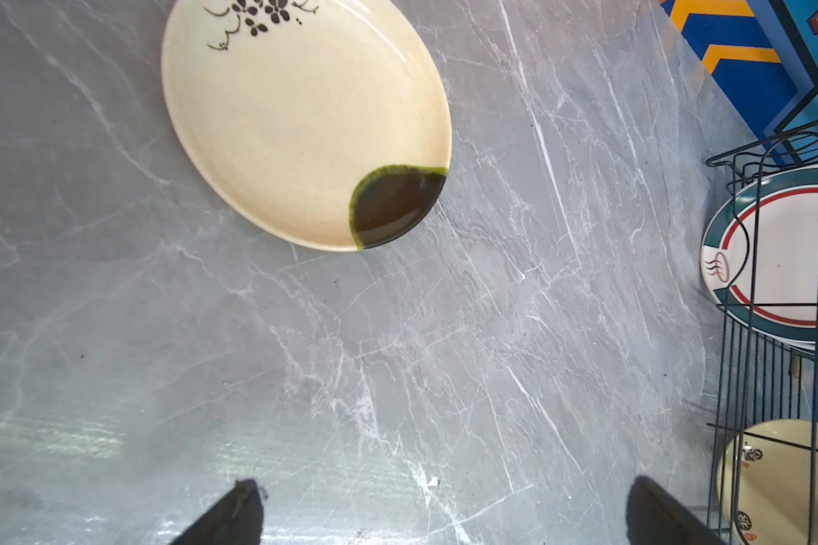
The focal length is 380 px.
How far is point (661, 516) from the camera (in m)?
0.081
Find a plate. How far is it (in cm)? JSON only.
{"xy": [301, 81], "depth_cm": 21.2}
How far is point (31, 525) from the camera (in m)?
0.151
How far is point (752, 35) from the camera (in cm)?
46.2
